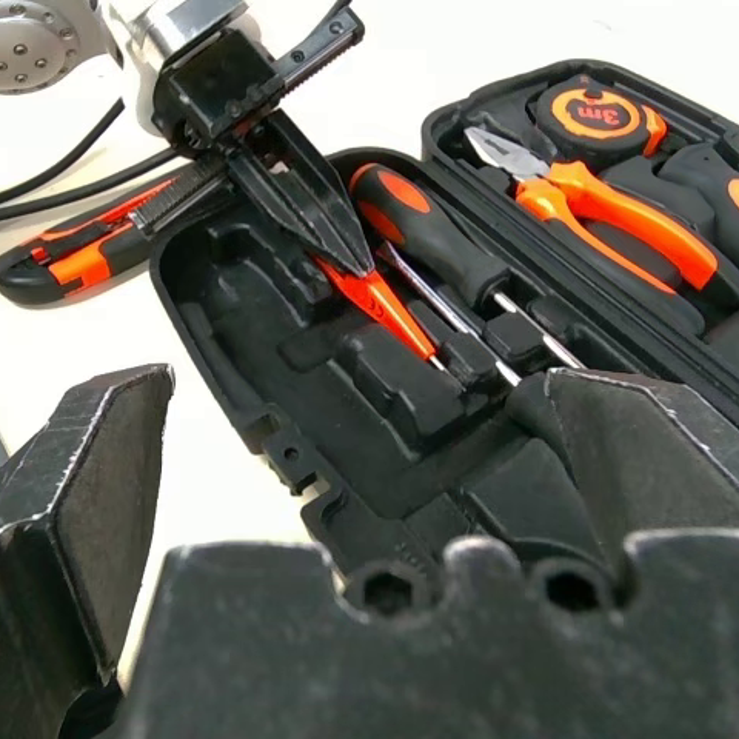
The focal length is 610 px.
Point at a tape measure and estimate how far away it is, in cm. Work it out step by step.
Position in the image: (596, 127)
Edge pixels: (540, 100), (650, 155)
Apparent span = sqrt((650 - 540)**2 + (155 - 100)**2) = 123 px
True span ~ 5.8 cm
Depth = focal length * true span / apparent span = 610 * 5.8 / 123 = 28.8 cm
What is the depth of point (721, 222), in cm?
24.8
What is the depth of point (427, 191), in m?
0.266
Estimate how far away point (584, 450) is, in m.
0.091
